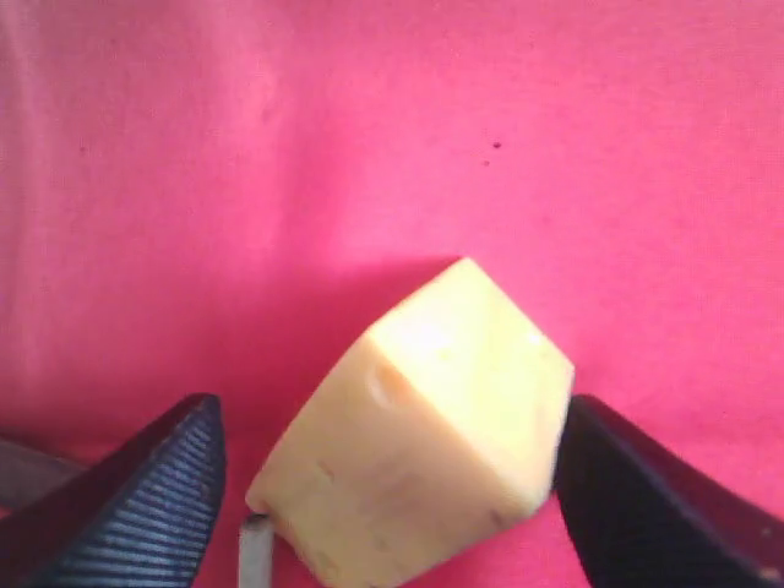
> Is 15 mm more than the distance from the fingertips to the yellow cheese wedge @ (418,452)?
no
